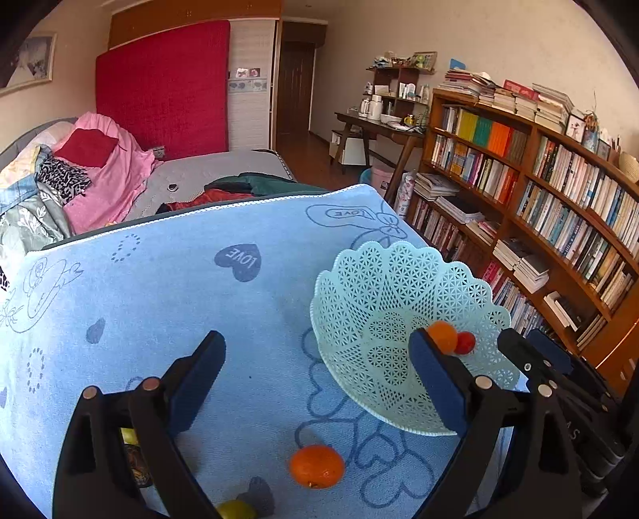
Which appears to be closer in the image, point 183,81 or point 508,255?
point 508,255

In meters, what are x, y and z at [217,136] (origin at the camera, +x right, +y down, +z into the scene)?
(-1.159, -1.480, 2.413)

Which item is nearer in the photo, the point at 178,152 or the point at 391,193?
the point at 391,193

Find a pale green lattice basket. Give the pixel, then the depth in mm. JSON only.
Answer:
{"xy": [372, 288], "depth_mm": 268}

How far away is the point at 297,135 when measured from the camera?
4449 mm

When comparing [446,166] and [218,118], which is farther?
[218,118]

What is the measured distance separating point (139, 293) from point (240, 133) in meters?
3.11

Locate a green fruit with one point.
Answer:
(236, 510)

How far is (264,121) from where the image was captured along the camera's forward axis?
9.142 ft

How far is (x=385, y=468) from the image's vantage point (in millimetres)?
140

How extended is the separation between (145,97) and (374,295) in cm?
319.2

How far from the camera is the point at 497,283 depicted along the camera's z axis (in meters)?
1.13

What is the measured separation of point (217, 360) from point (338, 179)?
2677 millimetres

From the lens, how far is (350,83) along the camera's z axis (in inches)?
109.49

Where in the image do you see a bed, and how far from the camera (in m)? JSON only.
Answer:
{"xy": [120, 180], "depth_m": 1.083}

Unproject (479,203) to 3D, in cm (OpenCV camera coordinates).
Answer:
(109.2, -41.2, 135.8)

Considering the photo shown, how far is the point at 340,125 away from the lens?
3.34 metres

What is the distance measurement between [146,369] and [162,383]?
6.89 inches

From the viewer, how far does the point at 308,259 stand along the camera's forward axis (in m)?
0.32

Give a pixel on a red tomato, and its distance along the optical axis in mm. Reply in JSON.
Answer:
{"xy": [465, 342], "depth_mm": 206}

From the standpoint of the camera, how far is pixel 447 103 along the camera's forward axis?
1.23 meters
